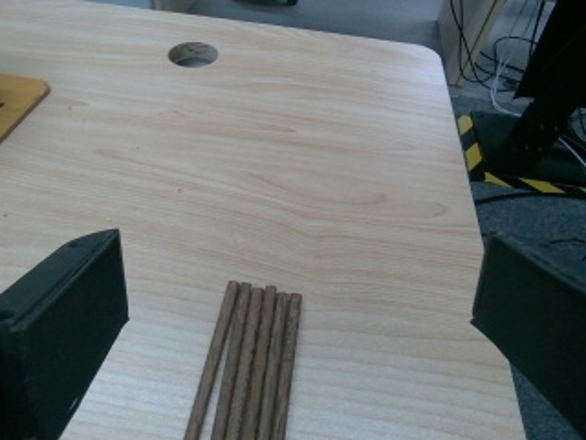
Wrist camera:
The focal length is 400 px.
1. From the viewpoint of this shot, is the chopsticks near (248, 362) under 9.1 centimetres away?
No
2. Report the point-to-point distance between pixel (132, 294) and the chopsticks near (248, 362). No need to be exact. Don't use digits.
Eight centimetres
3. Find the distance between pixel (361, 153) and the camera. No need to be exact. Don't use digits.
Thirty-two centimetres
